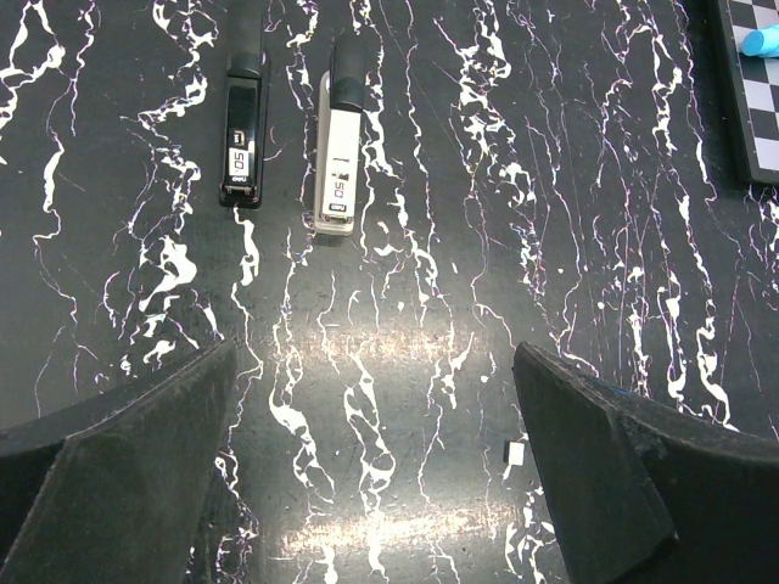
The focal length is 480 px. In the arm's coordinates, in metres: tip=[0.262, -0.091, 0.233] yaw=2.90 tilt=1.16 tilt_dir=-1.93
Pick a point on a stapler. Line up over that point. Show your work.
Stapler: at (342, 85)
Going straight down, the gripper lands at: (303, 395)
Error right in the image ≈ 0.013 m
Error up in the image ≈ 0.227 m
Image right, in the arm's axes = (cos(yaw), sin(yaw)) = (cos(2.90), sin(2.90)) = (-0.971, 0.239)
Image up, in the arm's axes = (-sin(yaw), cos(yaw)) = (-0.239, -0.971)
Move = error right × image right + error up × image up = 0.013 × (-0.971, 0.239) + 0.227 × (-0.239, -0.971) = (-0.067, -0.217) m
Goal = tip + move = (0.262, -0.091) + (-0.067, -0.217) = (0.195, -0.308) m
Length of the move = √((-0.067)² + (-0.217)²) = 0.227 m
Lined up to begin with (within 0.02 m)? 0.227 ≥ 0.02, so no
